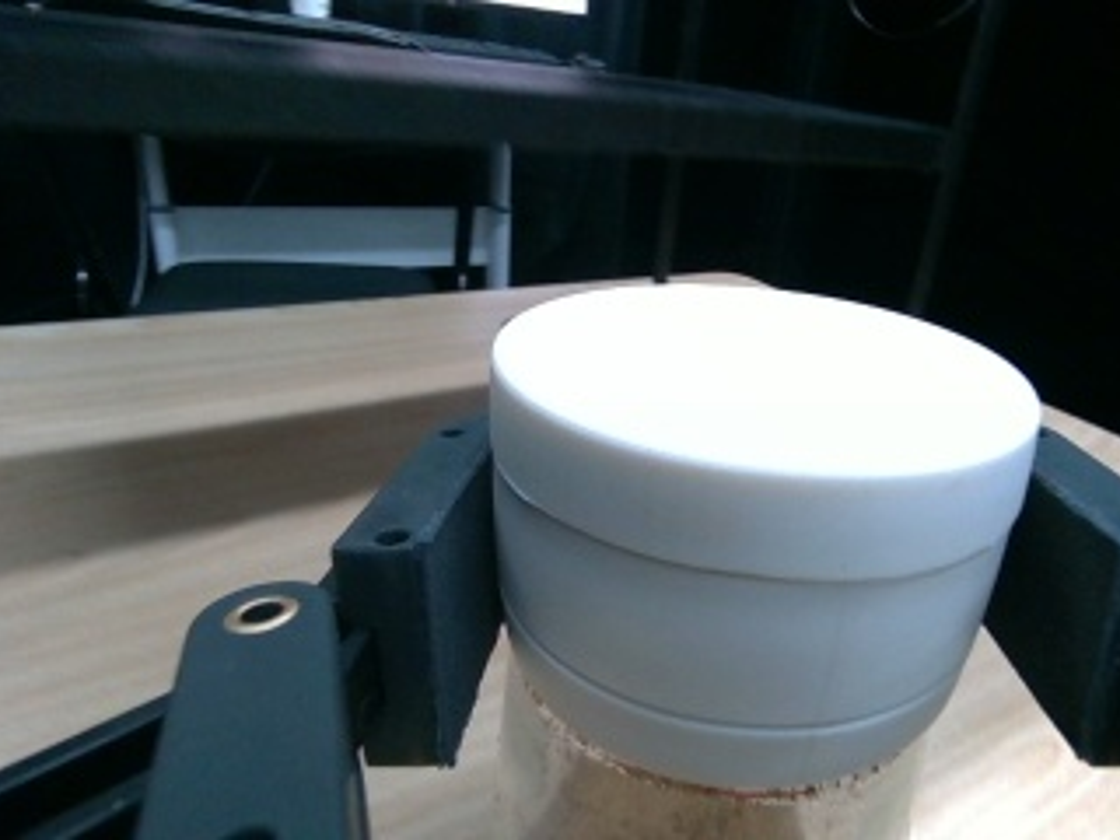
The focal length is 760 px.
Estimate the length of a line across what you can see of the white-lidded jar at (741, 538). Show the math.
Actual size: about 5.0 cm
Edge pixels: (499, 528), (999, 550)
Size in the image = sqrt((999 - 499)^2 + (550 - 528)^2) = 500 px
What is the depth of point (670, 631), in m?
0.067
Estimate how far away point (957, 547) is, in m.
0.068
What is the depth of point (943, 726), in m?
0.257
